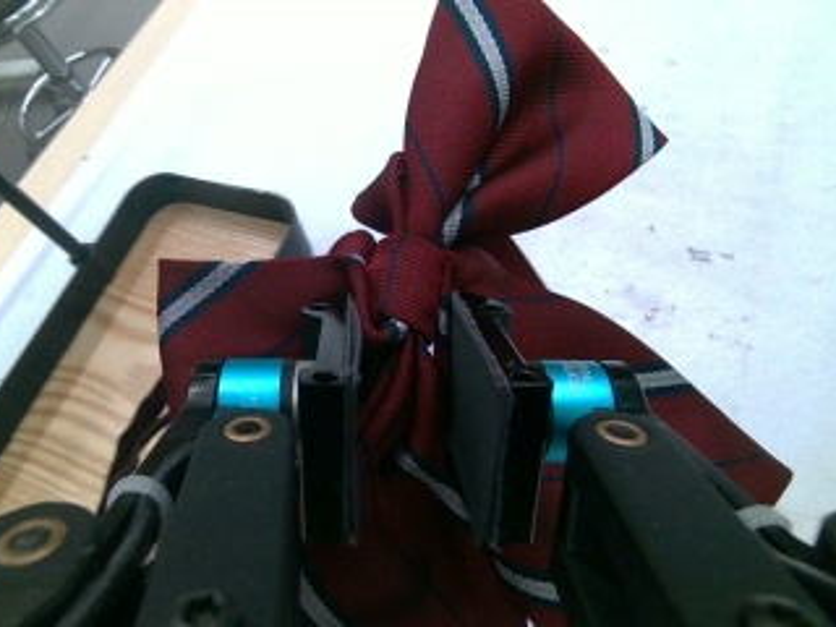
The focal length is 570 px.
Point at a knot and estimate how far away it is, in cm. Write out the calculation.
Position in the image: (411, 265)
Endpoints: (369, 288), (448, 288)
Span in pixels = 448 - 369 = 79 px
Physical span: about 1.4 cm
Depth = focal length * physical span / span in pixels = 570 * 1.4 / 79 = 10.1 cm
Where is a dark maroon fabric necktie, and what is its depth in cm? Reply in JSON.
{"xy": [529, 134], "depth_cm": 10.1}
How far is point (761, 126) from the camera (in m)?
0.245
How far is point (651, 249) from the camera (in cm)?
23.2
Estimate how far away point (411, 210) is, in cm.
10.1
